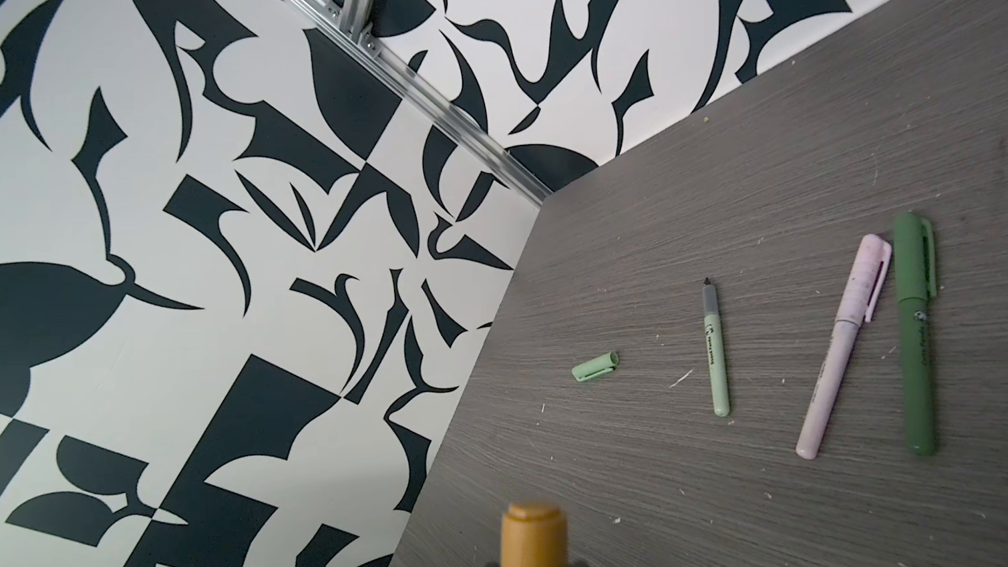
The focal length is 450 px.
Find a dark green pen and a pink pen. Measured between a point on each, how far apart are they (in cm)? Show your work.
Dark green pen: pixel (916, 338), depth ~ 23.5 cm
Pink pen: pixel (841, 345), depth ~ 26.5 cm
Offset in the image plane ~ 1.9 cm
Depth offset = 26.5 - 23.5 = 3.0 cm
Total distance = sqrt(offset in the image plane**2 + depth offset**2) = sqrt(1.9**2 + 3.0**2) = 3.6 cm
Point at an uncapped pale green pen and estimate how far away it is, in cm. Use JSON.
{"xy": [719, 367], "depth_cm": 33.1}
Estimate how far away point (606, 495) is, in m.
0.373
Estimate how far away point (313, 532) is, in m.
0.665
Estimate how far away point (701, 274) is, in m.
0.406
